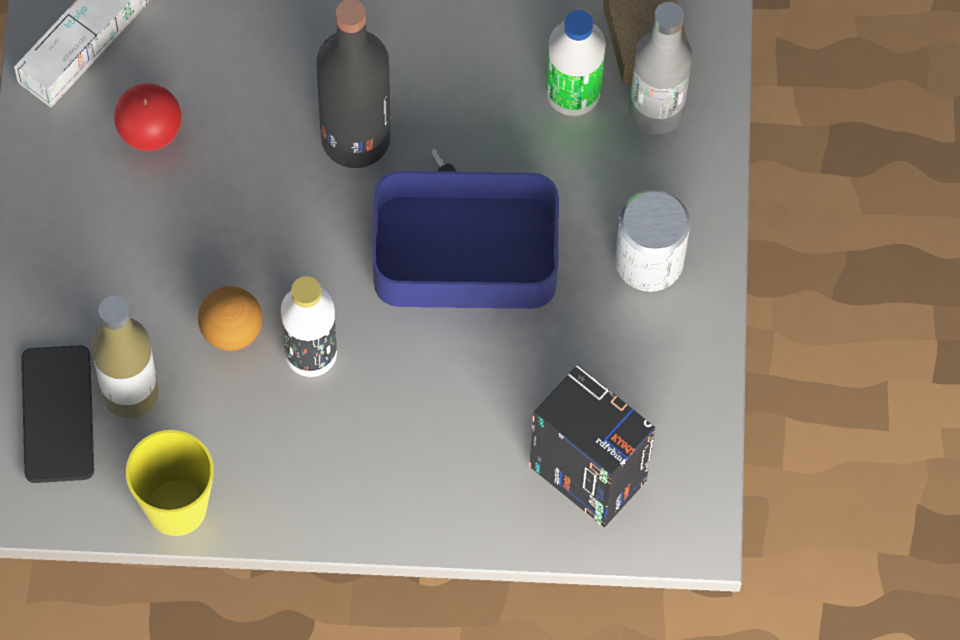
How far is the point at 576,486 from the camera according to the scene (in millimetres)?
3938

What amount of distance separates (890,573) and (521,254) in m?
0.812

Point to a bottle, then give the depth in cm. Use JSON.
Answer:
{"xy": [353, 91], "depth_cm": 395.3}

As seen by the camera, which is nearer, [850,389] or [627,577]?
[627,577]

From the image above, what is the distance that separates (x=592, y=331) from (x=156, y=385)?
0.466 m

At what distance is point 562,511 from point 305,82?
56.6cm

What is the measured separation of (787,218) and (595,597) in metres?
0.561

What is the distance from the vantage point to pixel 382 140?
4096 mm

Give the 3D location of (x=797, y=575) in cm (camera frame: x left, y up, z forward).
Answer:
(-38.6, -31.1, 464.3)

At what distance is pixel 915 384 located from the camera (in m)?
4.738

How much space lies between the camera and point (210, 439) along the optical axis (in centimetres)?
401.0

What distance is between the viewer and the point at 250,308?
13.128ft

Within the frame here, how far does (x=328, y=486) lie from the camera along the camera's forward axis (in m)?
3.992

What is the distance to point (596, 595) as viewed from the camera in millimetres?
4630

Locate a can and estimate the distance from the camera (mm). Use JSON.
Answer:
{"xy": [652, 240], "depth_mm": 3982}

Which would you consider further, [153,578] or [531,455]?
[153,578]

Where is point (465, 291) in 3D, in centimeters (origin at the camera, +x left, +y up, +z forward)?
(1.5, 3.0, 402.7)

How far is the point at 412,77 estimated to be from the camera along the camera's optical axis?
4170 mm
